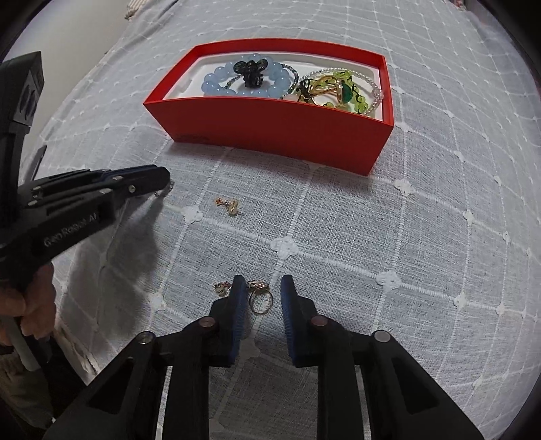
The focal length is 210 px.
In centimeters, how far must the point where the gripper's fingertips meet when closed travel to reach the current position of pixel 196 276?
4.8

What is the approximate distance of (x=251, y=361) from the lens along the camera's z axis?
110 millimetres

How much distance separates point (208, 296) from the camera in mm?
130

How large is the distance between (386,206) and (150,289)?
0.594 ft

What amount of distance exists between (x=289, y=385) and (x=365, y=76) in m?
0.23

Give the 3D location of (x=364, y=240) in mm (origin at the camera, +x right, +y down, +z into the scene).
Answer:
(65, 8, 124)

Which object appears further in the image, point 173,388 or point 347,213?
point 347,213

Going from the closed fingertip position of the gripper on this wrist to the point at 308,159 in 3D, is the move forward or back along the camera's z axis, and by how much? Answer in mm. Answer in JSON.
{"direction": "forward", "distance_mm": 19}

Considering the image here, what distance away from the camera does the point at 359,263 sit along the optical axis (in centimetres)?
12.0

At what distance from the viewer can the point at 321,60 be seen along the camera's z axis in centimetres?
12.7

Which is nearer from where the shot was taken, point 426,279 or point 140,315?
point 426,279

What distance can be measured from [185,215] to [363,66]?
19.1 cm

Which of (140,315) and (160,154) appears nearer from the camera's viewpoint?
(140,315)

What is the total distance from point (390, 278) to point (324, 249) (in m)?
0.05

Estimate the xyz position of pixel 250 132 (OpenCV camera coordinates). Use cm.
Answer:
(-1.1, -7.0, 13.9)

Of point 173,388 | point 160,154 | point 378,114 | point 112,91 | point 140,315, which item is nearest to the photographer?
point 173,388

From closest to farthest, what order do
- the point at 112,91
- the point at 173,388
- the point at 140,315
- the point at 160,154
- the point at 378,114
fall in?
the point at 173,388, the point at 378,114, the point at 140,315, the point at 160,154, the point at 112,91

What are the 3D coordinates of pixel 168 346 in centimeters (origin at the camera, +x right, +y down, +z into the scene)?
(-3.7, 4.5, 6.3)

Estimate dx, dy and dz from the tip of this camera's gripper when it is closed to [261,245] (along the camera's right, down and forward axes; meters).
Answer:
(-0.003, -0.026, 0.006)

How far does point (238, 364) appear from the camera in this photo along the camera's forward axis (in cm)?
11.1

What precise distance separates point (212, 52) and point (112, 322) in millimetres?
270

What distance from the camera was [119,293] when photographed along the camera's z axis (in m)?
0.14

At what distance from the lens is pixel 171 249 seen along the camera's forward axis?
0.14 meters

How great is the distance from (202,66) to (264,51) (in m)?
0.07

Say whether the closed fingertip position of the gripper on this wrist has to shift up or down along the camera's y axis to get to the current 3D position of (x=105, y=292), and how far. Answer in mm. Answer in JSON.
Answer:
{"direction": "down", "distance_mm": 20}

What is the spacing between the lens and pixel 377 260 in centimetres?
11.8

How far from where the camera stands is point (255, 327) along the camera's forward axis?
11.8 centimetres
